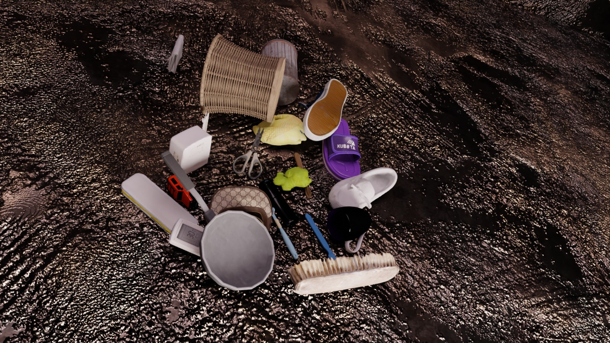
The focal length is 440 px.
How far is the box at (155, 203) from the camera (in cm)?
102.0
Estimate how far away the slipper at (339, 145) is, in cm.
132.5
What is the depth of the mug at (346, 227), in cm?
111.7
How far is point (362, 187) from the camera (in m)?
1.18
